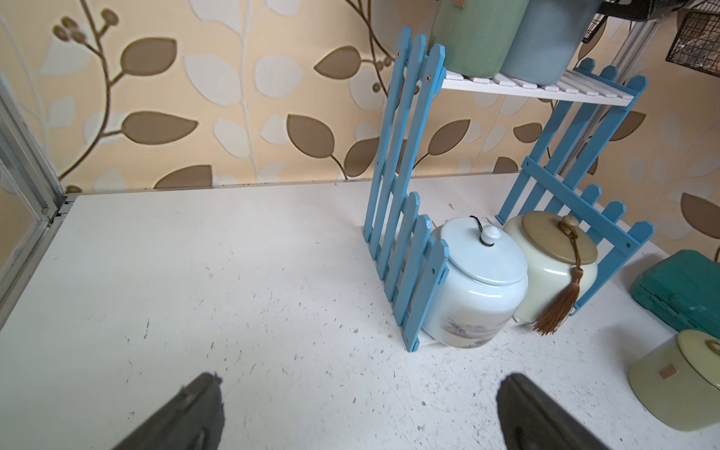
Camera distance of point (242, 434) in cm? Number only.
=> 27.7
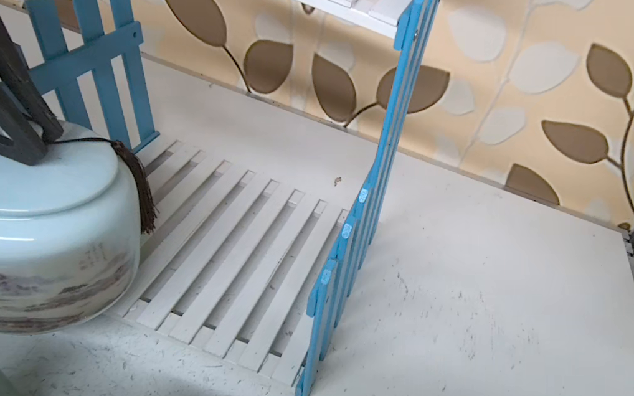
Camera distance of point (109, 287) in cm? Number only.
=> 35.8
